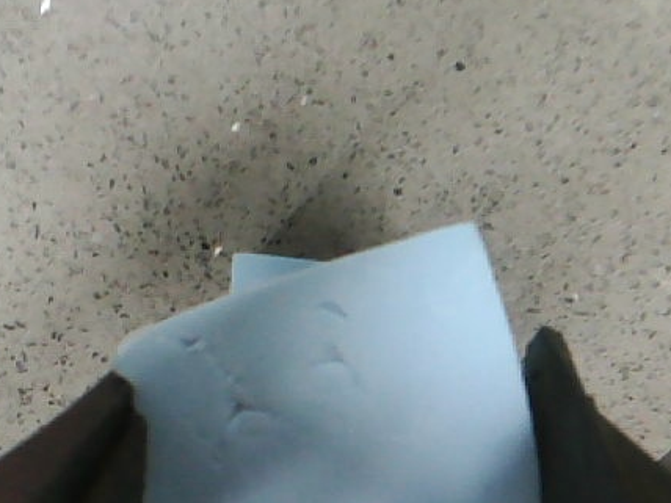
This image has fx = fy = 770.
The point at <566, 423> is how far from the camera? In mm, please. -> That's 100 mm.
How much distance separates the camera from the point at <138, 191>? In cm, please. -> Somewhere near 25.0 cm.
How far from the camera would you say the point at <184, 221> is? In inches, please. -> About 9.8 in.
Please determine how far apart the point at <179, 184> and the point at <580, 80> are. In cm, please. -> Estimated: 13.8 cm.
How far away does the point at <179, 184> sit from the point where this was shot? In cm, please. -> Maybe 25.1 cm.
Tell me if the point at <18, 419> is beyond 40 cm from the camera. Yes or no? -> no
